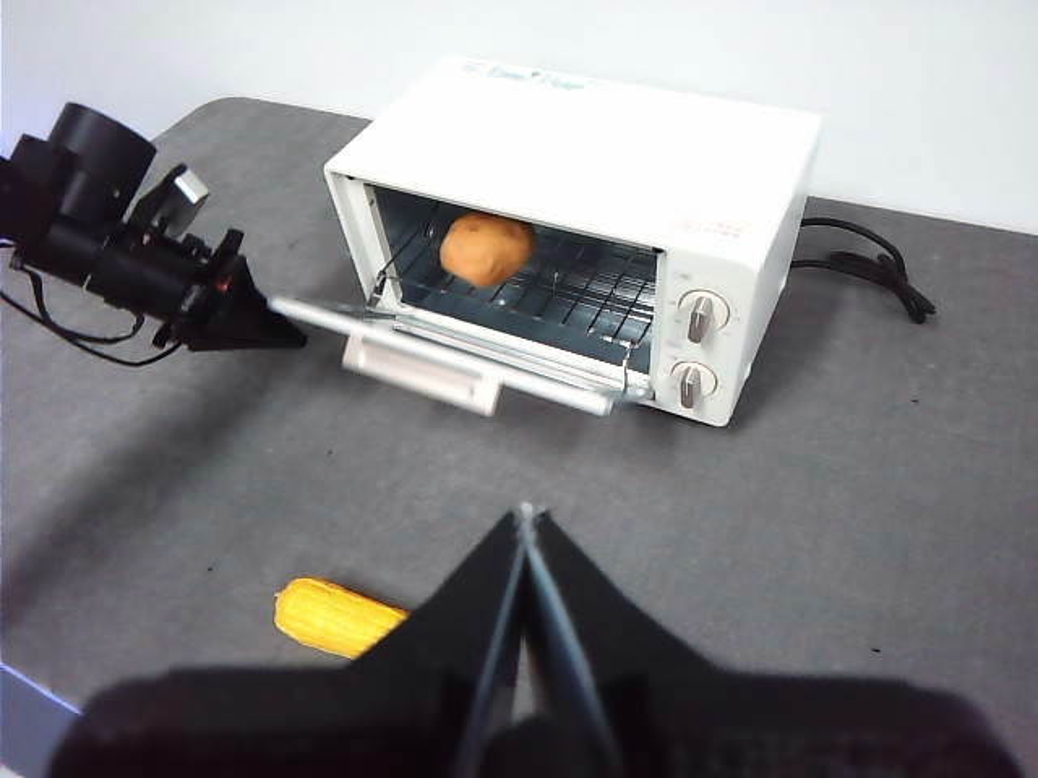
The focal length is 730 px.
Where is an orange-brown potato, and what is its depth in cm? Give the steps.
Location: (484, 250)
Edge pixels: (444, 240), (526, 260)
Size in pixels = sqrt((526 - 444)**2 + (260 - 240)**2) = 84 px
Real size ~ 6.9 cm
Distance = focal length * real size / size in pixels = 730 * 6.9 / 84 = 60.0 cm
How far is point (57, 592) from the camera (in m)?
0.584
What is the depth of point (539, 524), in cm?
12.0
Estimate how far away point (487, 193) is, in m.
0.559
